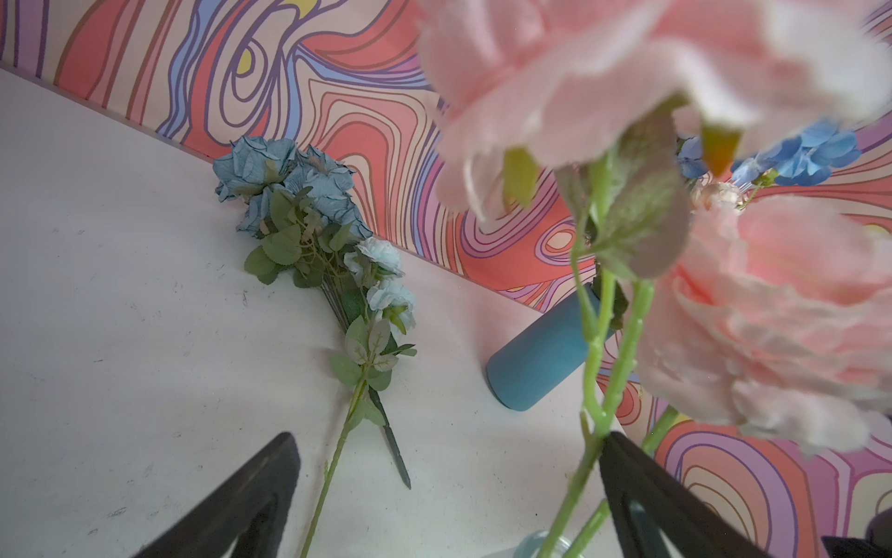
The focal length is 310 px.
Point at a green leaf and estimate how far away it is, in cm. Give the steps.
Position in the image: (348, 373)
Endpoints: (331, 356), (357, 381)
Apparent size = sqrt((357 - 331)^2 + (381 - 356)^2) = 36 px
Actual size: about 3.6 cm
Depth = focal length * actual size / apparent size = 310 * 3.6 / 36 = 31.0 cm
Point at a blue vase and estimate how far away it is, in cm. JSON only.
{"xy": [531, 365], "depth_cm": 46.6}
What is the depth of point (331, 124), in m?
0.486
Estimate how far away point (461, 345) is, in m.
0.536
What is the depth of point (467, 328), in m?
0.581
